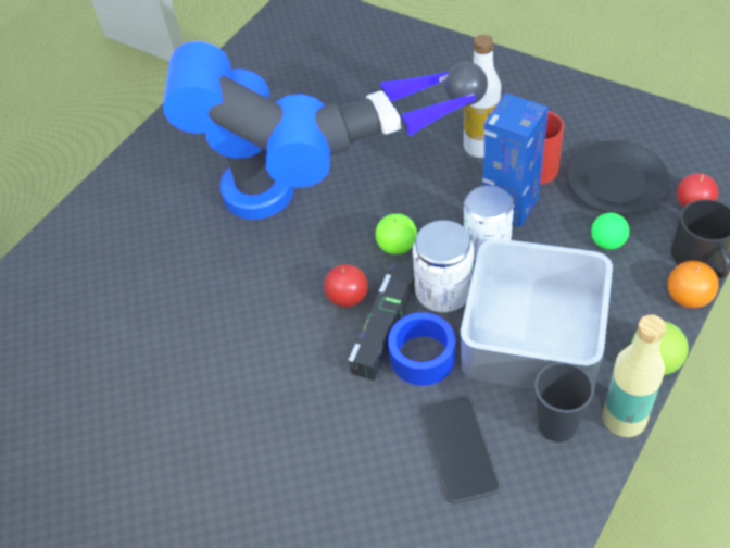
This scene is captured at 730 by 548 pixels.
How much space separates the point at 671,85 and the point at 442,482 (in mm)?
1910

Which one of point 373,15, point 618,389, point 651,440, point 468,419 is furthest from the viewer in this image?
point 651,440

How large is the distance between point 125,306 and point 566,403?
0.71 metres

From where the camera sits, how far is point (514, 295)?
1423mm

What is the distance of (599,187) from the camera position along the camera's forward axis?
154.1 centimetres

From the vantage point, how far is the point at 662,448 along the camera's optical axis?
2.05 meters

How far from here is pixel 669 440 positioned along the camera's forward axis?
6.755ft

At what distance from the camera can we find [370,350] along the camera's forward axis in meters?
1.34

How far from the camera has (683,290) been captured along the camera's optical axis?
134.8 centimetres

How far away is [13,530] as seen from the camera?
49.46 inches

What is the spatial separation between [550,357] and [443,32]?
832 mm

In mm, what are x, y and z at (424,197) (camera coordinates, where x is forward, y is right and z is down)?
(1565, 101, -131)

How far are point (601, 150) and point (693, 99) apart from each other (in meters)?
1.29

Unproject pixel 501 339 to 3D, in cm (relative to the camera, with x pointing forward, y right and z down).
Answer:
(137.6, 20.5, 9.9)

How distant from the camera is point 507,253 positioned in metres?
1.40

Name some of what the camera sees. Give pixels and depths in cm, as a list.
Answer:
- phone (460,450): 126.6 cm
- ball (466,82): 138.7 cm
- can (488,215): 138.5 cm
- cup (562,394): 127.1 cm

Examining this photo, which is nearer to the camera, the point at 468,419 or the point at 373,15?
the point at 468,419

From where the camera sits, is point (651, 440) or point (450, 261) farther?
point (651, 440)
